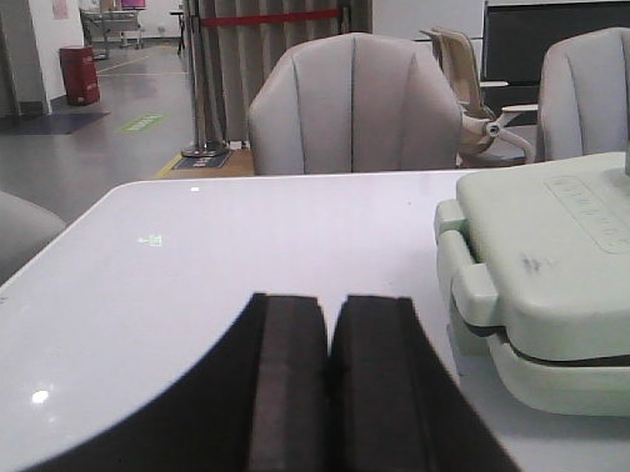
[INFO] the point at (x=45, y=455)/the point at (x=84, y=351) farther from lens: point at (x=84, y=351)
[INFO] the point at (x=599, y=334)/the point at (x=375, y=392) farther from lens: point at (x=599, y=334)
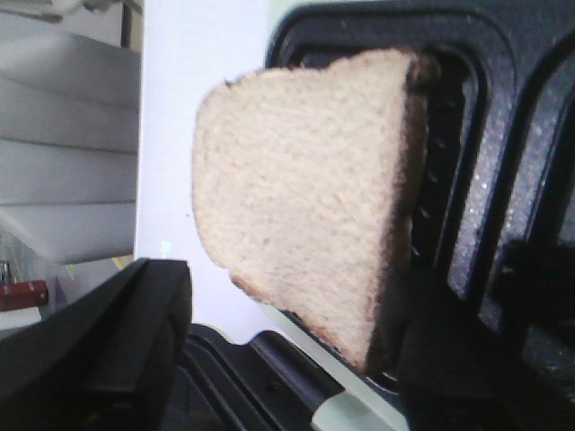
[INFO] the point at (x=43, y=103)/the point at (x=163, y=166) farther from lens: point at (x=43, y=103)
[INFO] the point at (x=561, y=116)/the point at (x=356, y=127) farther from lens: point at (x=356, y=127)
